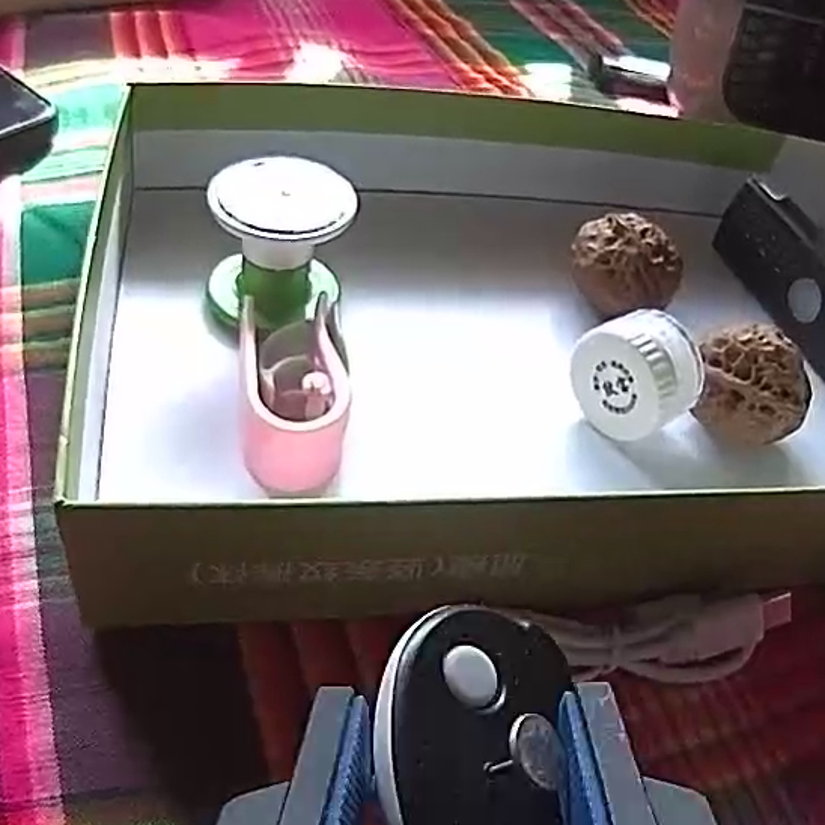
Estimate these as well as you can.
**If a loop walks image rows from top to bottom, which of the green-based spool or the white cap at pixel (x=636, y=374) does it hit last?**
the white cap

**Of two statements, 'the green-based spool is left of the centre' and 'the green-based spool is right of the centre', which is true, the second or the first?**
the first

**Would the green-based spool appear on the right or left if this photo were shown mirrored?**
right

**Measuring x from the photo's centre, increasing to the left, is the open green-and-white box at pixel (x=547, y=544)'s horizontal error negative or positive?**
negative

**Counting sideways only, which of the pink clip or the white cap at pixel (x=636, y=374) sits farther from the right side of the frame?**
the pink clip

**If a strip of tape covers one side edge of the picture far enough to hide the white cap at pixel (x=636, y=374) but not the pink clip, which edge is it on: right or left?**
right

